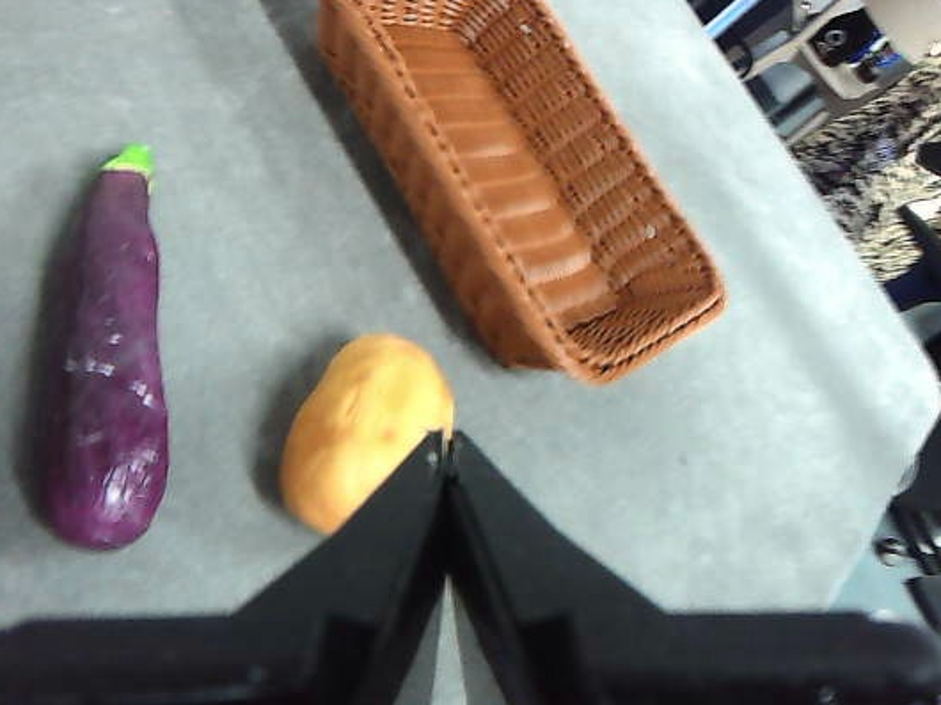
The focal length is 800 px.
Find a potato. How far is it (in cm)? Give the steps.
Position in the image: (382, 393)
Edge pixels: (281, 486), (432, 360)
Span in the image = sqrt((432 - 281)^2 + (486 - 360)^2) = 197 px
Real span ≈ 7.9 cm
Depth = focal length * real span / span in the image = 800 * 7.9 / 197 = 32.1 cm
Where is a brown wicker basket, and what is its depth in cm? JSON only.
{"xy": [579, 272], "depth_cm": 51.2}
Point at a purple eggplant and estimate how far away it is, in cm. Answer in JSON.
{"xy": [105, 444], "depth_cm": 24.3}
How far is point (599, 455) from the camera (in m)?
0.444
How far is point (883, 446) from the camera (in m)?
0.672
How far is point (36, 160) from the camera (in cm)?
32.6
